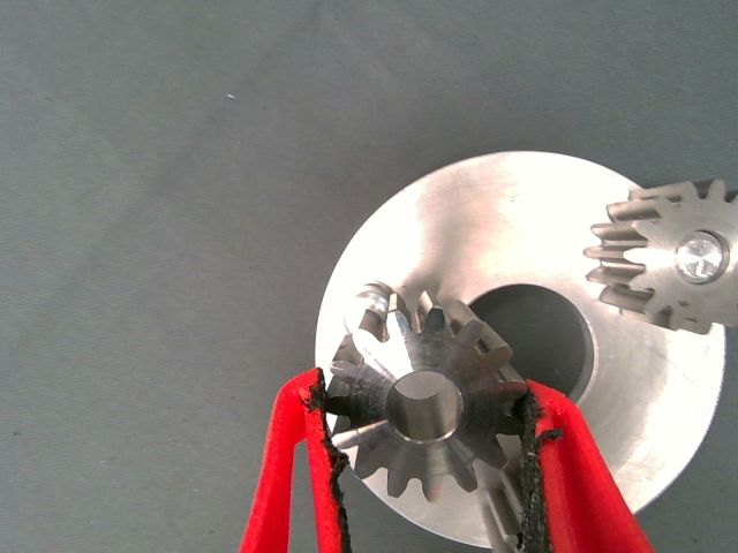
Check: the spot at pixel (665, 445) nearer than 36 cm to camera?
yes
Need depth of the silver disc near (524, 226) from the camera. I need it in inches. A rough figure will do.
approximately 6 in
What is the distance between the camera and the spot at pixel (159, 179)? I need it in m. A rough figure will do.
approximately 0.15 m
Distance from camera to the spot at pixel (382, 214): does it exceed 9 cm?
yes
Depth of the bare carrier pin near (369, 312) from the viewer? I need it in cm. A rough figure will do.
approximately 10 cm
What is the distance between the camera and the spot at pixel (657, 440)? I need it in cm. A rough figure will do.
approximately 15 cm
